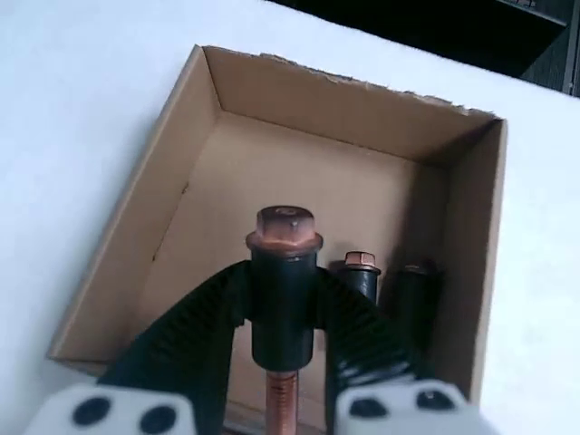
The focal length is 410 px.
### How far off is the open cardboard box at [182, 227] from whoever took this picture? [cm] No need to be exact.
21 centimeters

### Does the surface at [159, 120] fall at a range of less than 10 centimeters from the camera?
no

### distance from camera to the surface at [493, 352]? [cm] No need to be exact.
20 centimeters

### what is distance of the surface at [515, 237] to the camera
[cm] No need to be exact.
21 centimeters

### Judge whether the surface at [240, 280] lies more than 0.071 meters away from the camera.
yes

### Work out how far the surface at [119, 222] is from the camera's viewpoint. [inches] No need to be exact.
7 inches

